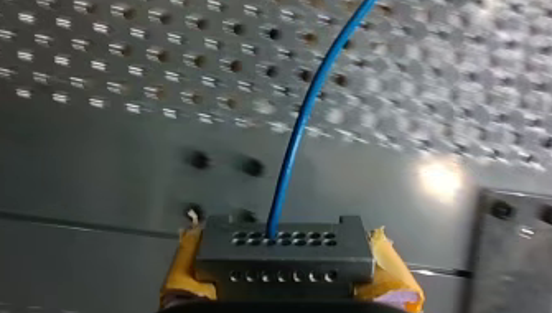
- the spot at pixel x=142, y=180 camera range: 11 inches
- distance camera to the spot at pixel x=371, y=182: 11 inches
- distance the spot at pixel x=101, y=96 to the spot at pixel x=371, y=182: 6 inches
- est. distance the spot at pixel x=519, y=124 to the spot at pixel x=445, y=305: 4 inches
